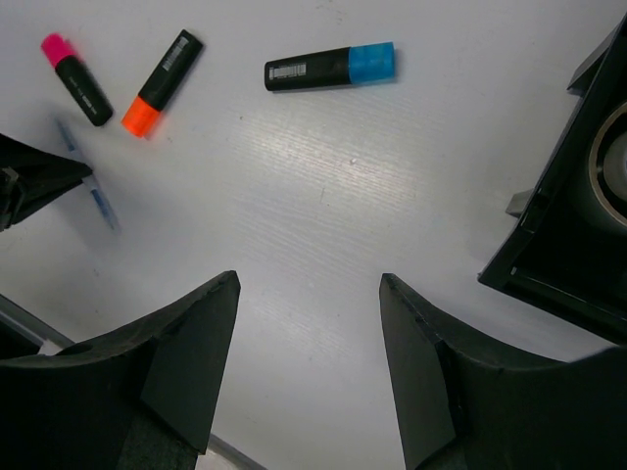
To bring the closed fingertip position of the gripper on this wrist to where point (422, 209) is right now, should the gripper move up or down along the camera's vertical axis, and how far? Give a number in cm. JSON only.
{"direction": "up", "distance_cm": 3.6}

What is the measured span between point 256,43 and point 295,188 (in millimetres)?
130

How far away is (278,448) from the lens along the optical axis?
33.3 cm

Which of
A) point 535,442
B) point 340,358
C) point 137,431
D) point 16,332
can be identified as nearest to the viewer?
point 535,442

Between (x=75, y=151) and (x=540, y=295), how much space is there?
1.439 feet

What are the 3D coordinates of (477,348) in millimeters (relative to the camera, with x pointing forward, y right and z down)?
(77, 31, 23)

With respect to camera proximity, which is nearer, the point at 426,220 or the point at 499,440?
the point at 499,440

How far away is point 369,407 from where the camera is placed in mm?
306

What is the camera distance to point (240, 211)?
337 millimetres

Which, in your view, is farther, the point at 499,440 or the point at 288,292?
the point at 288,292

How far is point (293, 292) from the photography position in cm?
32.3

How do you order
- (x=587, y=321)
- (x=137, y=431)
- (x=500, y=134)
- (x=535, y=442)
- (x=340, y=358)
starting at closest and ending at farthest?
(x=535, y=442)
(x=137, y=431)
(x=587, y=321)
(x=500, y=134)
(x=340, y=358)

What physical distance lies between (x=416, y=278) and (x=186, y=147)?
0.23m

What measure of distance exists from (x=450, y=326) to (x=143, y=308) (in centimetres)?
35.4

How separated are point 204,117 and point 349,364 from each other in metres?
0.25

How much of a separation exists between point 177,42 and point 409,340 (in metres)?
0.34

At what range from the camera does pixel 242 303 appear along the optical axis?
1.113 feet

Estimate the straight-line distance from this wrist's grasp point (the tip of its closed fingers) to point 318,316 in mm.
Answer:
175

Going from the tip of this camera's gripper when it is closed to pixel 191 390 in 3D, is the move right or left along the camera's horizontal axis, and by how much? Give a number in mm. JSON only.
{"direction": "left", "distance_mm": 28}

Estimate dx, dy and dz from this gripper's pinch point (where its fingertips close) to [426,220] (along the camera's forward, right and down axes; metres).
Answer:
(0.138, 0.084, -0.028)

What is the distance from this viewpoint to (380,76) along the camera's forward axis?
0.28m

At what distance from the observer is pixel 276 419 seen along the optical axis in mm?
333

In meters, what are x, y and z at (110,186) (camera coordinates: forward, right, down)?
(0.383, -0.213, -0.046)

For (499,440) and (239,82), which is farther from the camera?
(239,82)

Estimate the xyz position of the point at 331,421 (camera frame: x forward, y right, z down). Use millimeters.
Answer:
(316, 8, 157)

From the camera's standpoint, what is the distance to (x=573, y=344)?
0.850 feet

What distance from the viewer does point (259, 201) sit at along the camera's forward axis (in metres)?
0.33
